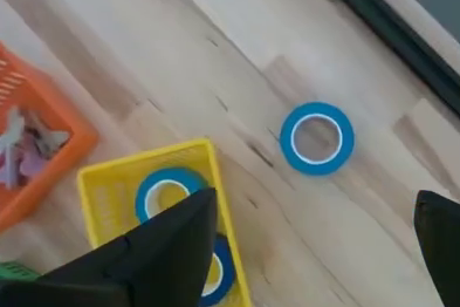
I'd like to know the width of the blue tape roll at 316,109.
6.1 cm.
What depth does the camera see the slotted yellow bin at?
32.5 cm.
